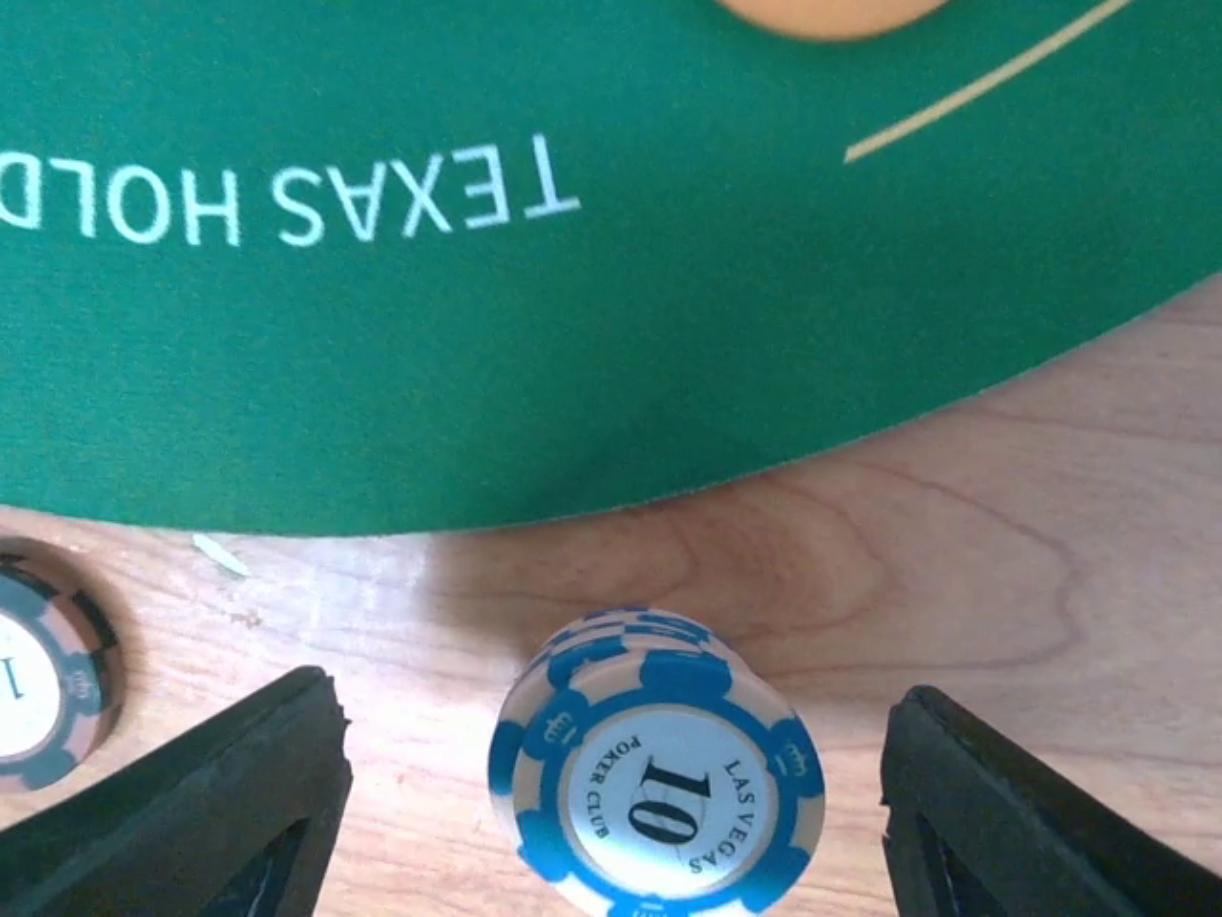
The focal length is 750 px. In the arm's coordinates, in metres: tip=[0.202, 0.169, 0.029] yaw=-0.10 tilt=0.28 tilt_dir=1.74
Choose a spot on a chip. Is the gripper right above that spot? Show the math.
Chip: at (62, 660)
Spot straight below the gripper: (620, 722)
Offset right in the picture ≈ -0.089 m
Offset up in the picture ≈ -0.002 m
Picture right, in the arm's axes = (cos(yaw), sin(yaw)) = (cos(-0.10), sin(-0.10)) = (0.995, -0.100)
Picture up, in the arm's axes = (-sin(yaw), cos(yaw)) = (0.100, 0.995)
Move = offset right × picture right + offset up × picture up = -0.089 × (0.995, -0.100) + (-0.002) × (0.100, 0.995) = (-0.089, 0.007) m
Goal = tip + move = (0.202, 0.169) + (-0.089, 0.007) = (0.113, 0.176) m
Length of the move = √((-0.089)² + 0.007²) = 0.089 m
Lined up (within 0.02 m)? 0.089 ≥ 0.02, so no
